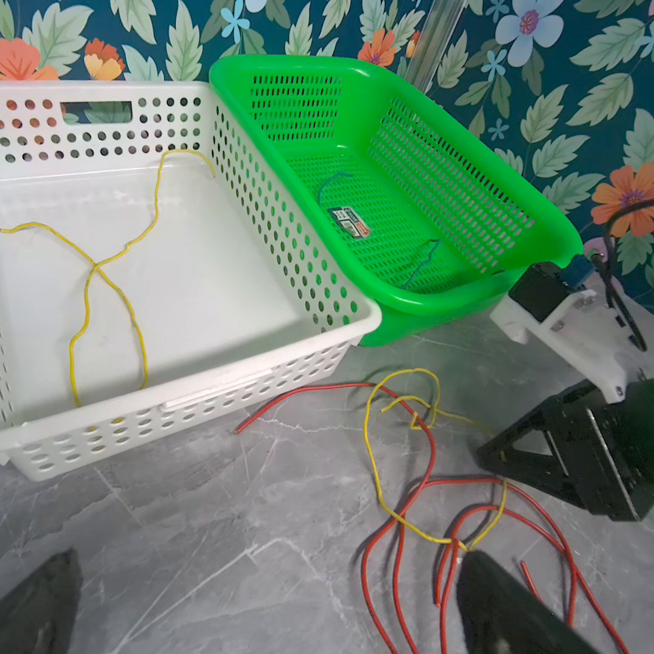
tcp to the white basket at (234, 284) along the approach axis, how far
I need it in inches. Number only.
Answer: 11.9
tcp to the small label at (350, 221) along the approach axis, how far
I need it in inches. Number only.
Answer: 16.9
What lateral and vertical jog brings the TCP onto the line toward the small label at (350, 221)? I need it in inches. Number only. Use signs: + is right and down.
Answer: +3.6, -0.2
Sideways, where's the white basket at (234, 284) compared to the fingertips? I need it in inches. Number only. Positive means right.
Answer: -1.6
